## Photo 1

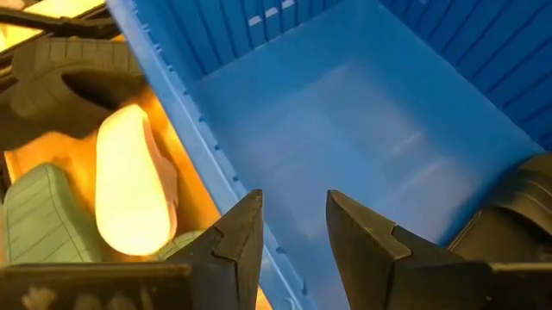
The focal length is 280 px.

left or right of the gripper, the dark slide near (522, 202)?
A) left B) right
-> B) right
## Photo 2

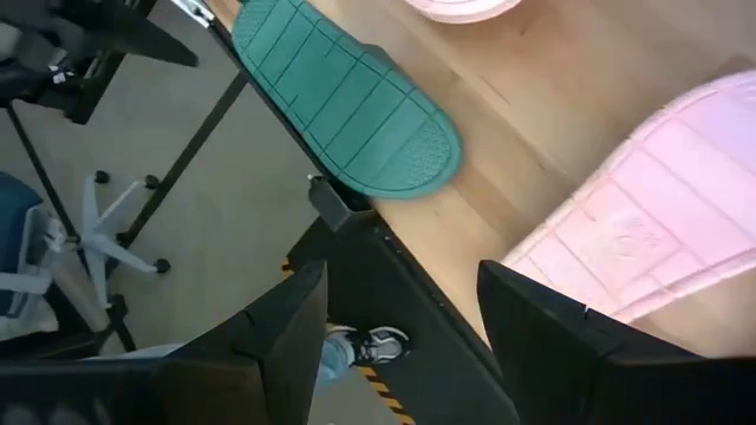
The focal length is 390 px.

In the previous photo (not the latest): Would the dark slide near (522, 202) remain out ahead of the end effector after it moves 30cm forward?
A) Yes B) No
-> B) No
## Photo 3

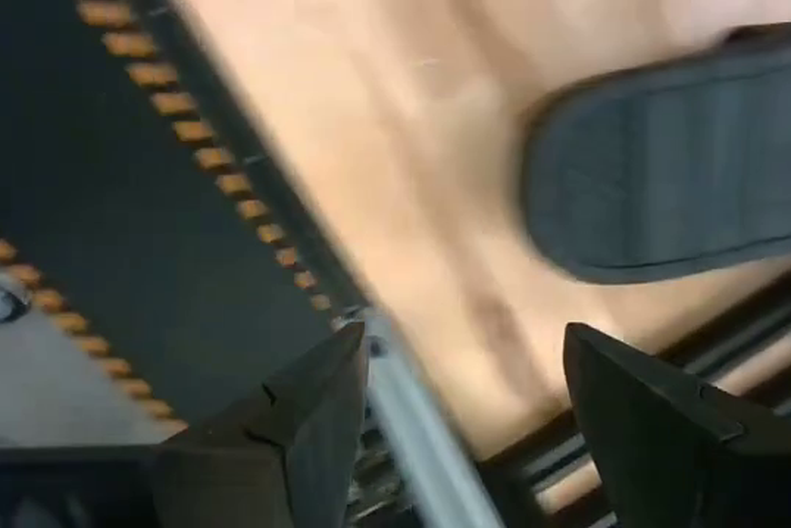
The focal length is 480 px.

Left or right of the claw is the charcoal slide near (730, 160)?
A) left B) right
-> B) right
